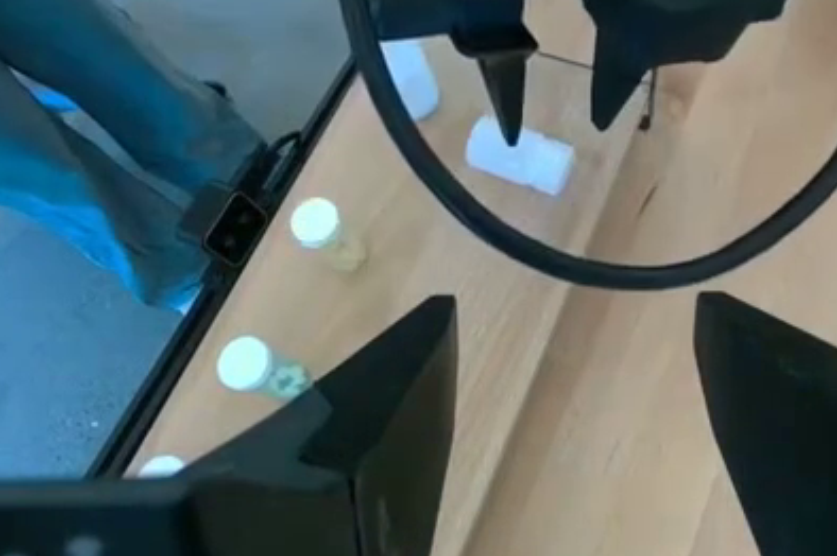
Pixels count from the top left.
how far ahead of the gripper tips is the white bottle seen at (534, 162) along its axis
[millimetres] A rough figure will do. About 305mm
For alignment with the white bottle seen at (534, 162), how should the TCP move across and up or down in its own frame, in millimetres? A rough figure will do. Left 3mm; down 61mm
